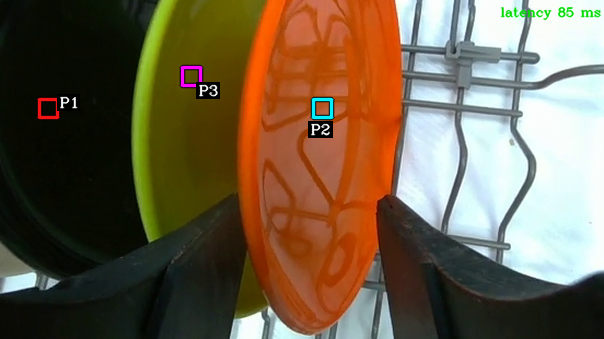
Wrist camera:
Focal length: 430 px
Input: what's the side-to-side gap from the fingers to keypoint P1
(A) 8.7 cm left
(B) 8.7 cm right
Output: (A)
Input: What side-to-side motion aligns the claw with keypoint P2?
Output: 0.5 cm right
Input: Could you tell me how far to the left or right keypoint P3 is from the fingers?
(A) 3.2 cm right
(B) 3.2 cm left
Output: (B)
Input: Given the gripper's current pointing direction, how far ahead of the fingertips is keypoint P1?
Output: 2.2 cm
